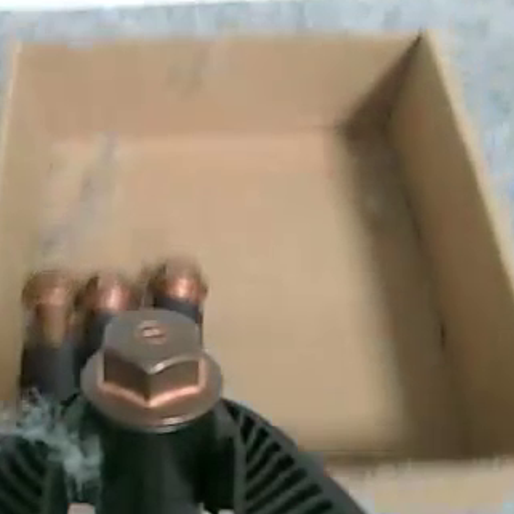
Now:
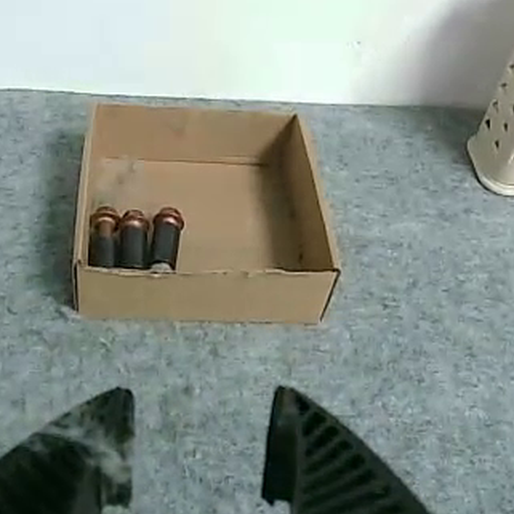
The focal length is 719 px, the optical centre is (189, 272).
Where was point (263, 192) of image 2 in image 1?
[359, 188]
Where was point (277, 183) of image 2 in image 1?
[384, 165]
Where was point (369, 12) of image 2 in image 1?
out of view
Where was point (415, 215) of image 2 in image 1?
out of view
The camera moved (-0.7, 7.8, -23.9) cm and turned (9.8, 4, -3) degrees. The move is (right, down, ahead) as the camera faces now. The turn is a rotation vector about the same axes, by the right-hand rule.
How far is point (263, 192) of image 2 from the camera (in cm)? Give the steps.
Same point in image 1: (359, 188)
Lens distortion: small
Corrected for the turn = (359, 188) rotated by (-9.8, -4, 3) degrees = (307, 319)
Shift in y = 319 − 192 = 127 px
Pixels from centre = 319 − 272 = 47 px
Depth = (focal length × move down − pixels from centre × move ahead) ÷ shift = (719 × 7.8 − 47 × (-23.9)) ÷ 127 = (5608.2 − (-1123.3)) ÷ 127 = 6731.5 ÷ 127 = 53.0 cm
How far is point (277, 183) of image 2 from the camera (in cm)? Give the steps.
Same point in image 1: (384, 165)
Lens distortion: small
Corrected for the turn = (384, 165) rotated by (-9.8, -4, 3) degrees = (331, 298)
Shift in y = 298 − 183 = 115 px
Pixels from centre = 298 − 272 = 26 px
Depth = (focal length × move down − pixels from centre × move ahead) ÷ shift = (719 × 7.8 − 26 × (-23.9)) ÷ 115 = (5608.2 − (-621.4)) ÷ 115 = 6229.6 ÷ 115 = 54.2 cm
